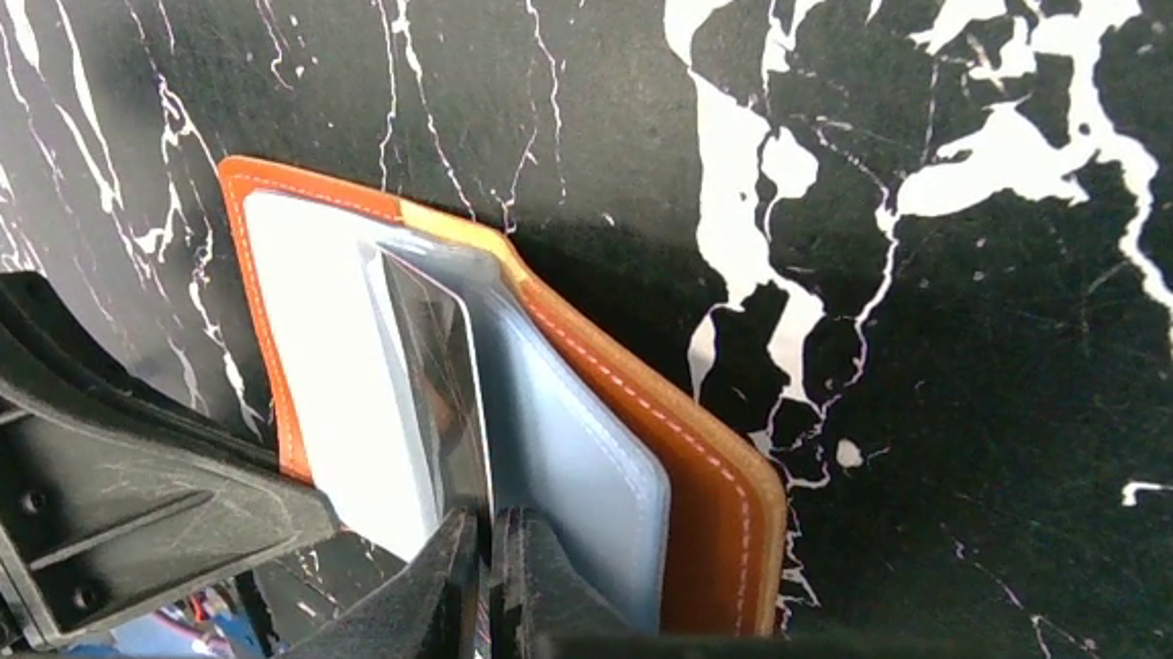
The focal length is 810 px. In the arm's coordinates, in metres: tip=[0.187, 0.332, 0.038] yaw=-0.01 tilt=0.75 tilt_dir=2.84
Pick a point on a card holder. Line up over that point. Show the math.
Card holder: pixel (706, 496)
Spot straight below the gripper: (490, 522)
Offset right in the picture ≈ 0.037 m
Offset up in the picture ≈ 0.023 m
Picture right, in the arm's axes = (cos(yaw), sin(yaw)) = (cos(-0.01), sin(-0.01)) = (1.000, -0.010)
Picture up, in the arm's axes = (-sin(yaw), cos(yaw)) = (0.010, 1.000)
Move = offset right * picture right + offset up * picture up = 0.037 * (1.000, -0.010) + 0.023 * (0.010, 1.000) = (0.037, 0.023) m
New position = tip + move = (0.187, 0.332) + (0.037, 0.023) = (0.224, 0.355) m
Length of the move = sqrt(0.037^2 + 0.023^2) = 0.044 m
Lined up before the move (within 0.02 m)? 0.044 >= 0.02, so no
